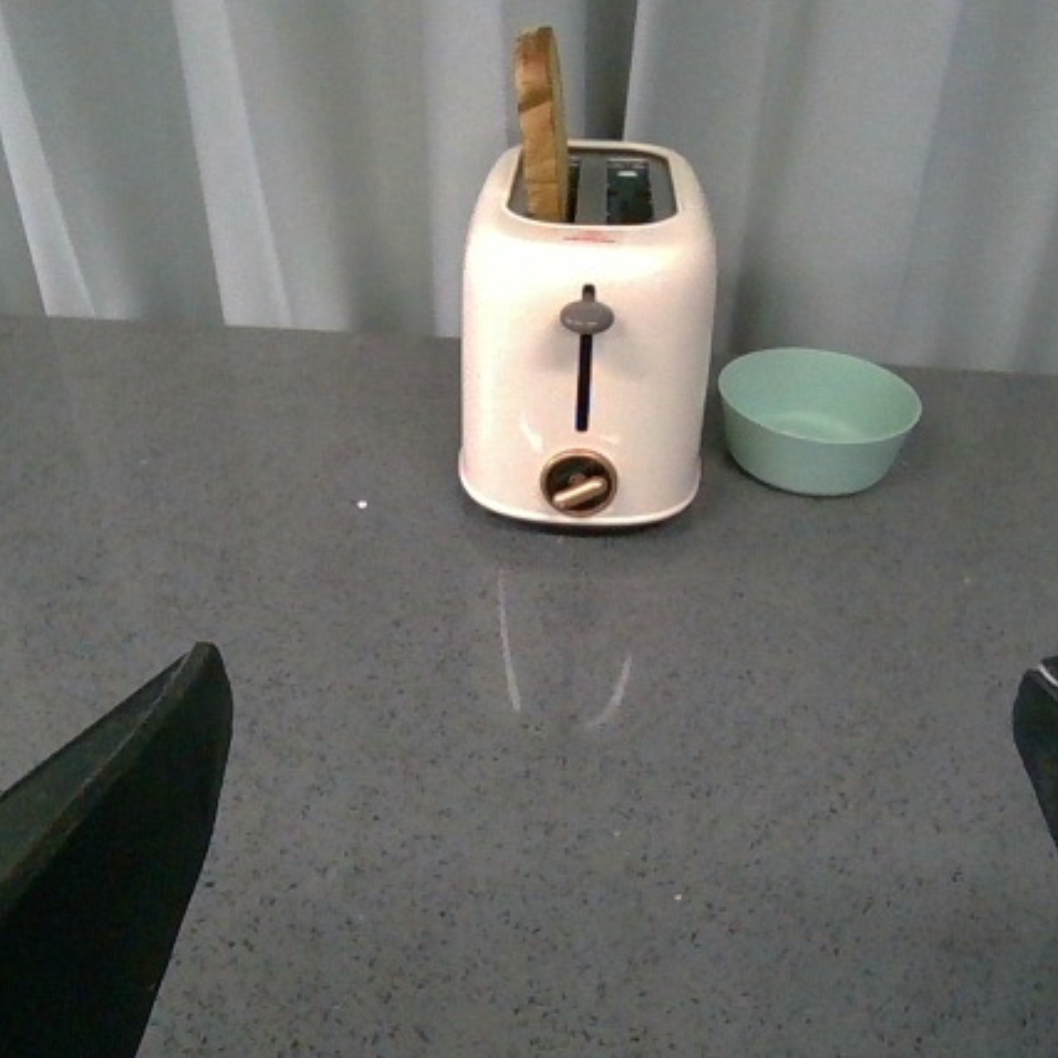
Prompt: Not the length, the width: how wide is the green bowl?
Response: 4.5 inches

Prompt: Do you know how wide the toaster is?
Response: 4.8 inches

